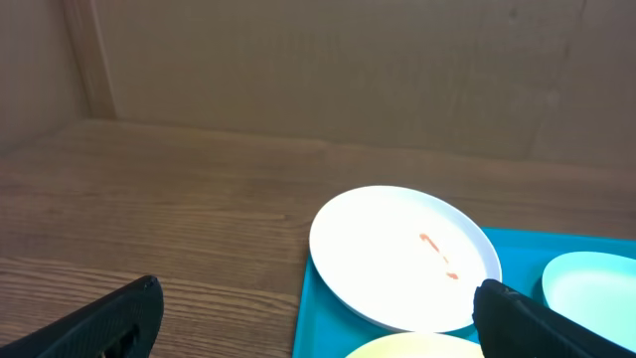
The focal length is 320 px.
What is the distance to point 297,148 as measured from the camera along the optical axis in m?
0.570

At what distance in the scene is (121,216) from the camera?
0.385 metres

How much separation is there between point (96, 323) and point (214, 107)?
58.6 cm

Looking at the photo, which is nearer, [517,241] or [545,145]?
[517,241]

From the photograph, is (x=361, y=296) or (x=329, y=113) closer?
(x=361, y=296)

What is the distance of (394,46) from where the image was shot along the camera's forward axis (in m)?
0.527

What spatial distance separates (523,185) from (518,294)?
0.496 m

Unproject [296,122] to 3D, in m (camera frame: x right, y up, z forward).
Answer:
(-0.044, 0.107, 0.606)

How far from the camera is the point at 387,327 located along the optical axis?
258mm

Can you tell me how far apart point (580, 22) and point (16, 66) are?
2.901ft

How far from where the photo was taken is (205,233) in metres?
0.365

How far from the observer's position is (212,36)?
1.797 ft

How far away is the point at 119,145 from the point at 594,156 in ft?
2.758

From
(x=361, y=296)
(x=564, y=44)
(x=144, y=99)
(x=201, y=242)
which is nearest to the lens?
(x=361, y=296)

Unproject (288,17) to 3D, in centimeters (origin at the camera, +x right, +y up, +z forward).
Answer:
(-5.1, 26.4, 52.3)

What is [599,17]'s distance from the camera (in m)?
0.481

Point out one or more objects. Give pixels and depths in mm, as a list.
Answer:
- white plate (397,253): 342 mm

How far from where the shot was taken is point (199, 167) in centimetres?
49.6
